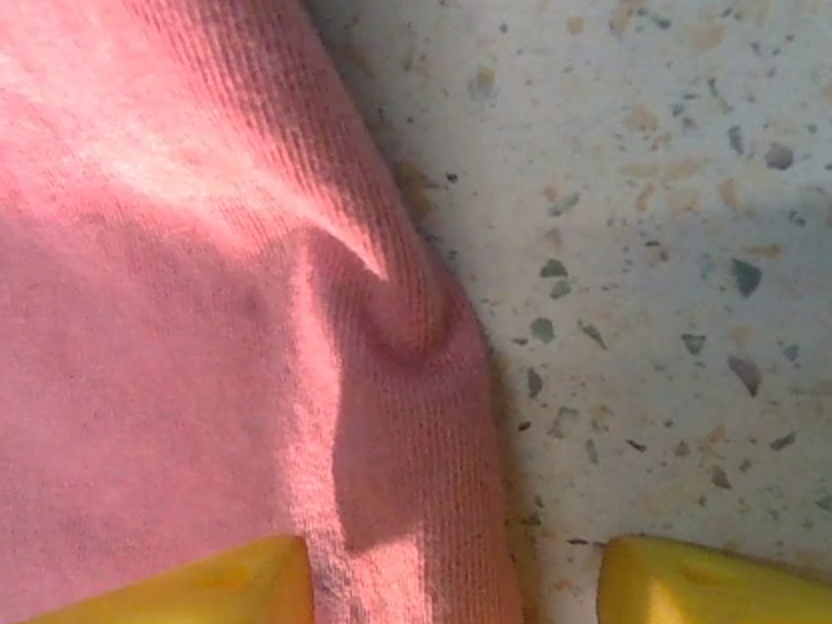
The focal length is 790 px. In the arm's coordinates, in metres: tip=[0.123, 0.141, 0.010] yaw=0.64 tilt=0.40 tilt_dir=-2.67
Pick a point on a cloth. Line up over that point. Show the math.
Cloth: pixel (137, 327)
Where the gripper would land: (460, 576)
Gap right in the picture: about -0.046 m
Gap up in the picture: about 0.025 m
Picture right, in the arm's axes = (cos(yaw), sin(yaw)) = (cos(0.64), sin(0.64)) = (0.802, 0.597)
Picture up, in the arm's axes = (-sin(yaw), cos(yaw)) = (-0.597, 0.802)
Move = gap right * picture right + gap up * picture up = -0.046 * (0.802, 0.597) + 0.025 * (-0.597, 0.802) = (-0.052, -0.007) m
Goal = tip + move = (0.123, 0.141) + (-0.052, -0.007) = (0.071, 0.134) m
Length of the move = sqrt((-0.052)^2 + (-0.007)^2) = 0.052 m
Lined up before moving (within 0.02 m)? 0.052 >= 0.02, so no
